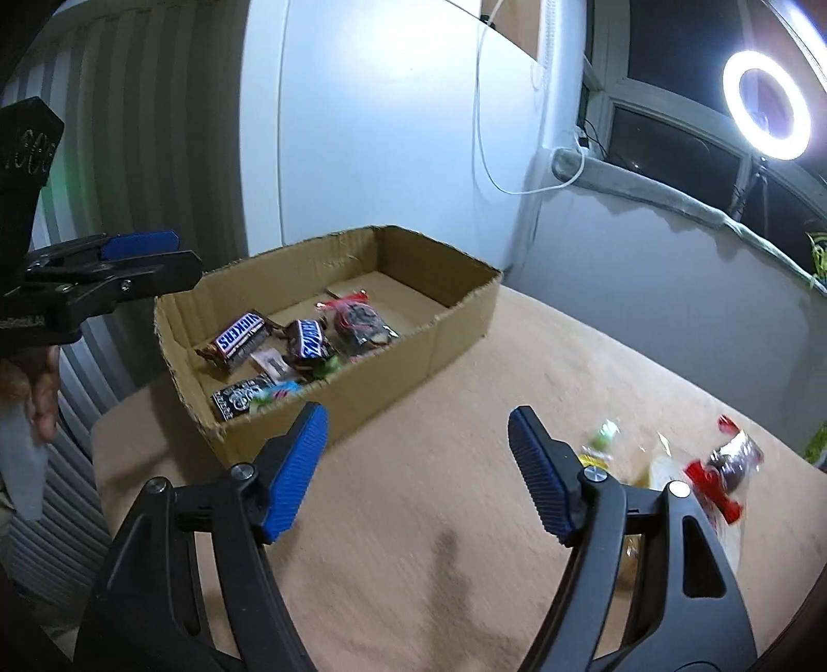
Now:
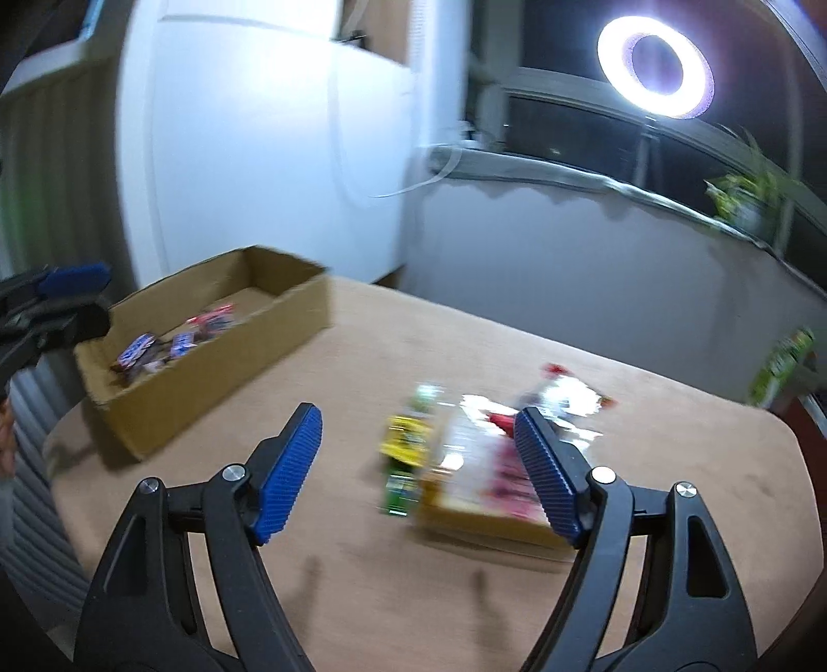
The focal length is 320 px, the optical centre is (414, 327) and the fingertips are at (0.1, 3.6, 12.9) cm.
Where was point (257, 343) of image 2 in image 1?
[428, 353]
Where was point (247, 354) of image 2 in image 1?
[415, 366]
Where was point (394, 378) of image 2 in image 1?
[563, 407]
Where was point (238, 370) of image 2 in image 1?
[399, 384]
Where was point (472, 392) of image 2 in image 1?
[646, 434]
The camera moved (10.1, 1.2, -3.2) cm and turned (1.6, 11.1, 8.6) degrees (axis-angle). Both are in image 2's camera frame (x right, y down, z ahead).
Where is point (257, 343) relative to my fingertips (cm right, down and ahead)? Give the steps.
Match in image 1: (428, 353)
Lens distortion: too large to triangulate
Estimated depth ~ 24.2 cm
Right of the camera ~ -13.1 cm
Down from the camera ~ 1.3 cm
Offset = (right, down, depth) - fingertips = (-13.1, 1.3, 24.2) - (0.1, 3.6, 12.9) = (-13.2, -2.3, 11.3) cm
Between the fingers? no
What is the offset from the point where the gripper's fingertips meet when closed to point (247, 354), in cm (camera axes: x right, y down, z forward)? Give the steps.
Match in image 1: (415, 366)
Lens distortion: too large to triangulate
Estimated depth ~ 23.7 cm
Right of the camera ~ -13.8 cm
Down from the camera ~ 2.2 cm
Offset = (right, down, depth) - fingertips = (-13.8, 2.2, 23.7) - (0.1, 3.6, 12.9) = (-13.9, -1.4, 10.8) cm
Between the fingers? no
